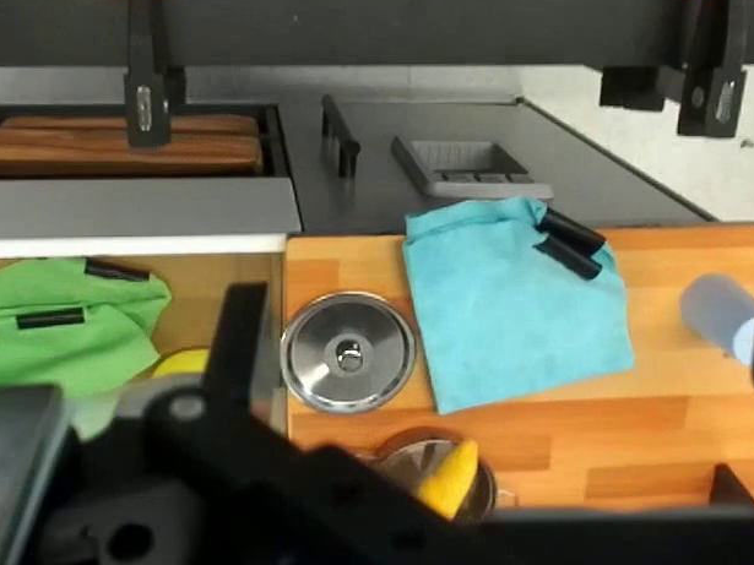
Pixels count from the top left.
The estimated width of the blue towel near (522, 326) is 153mm.
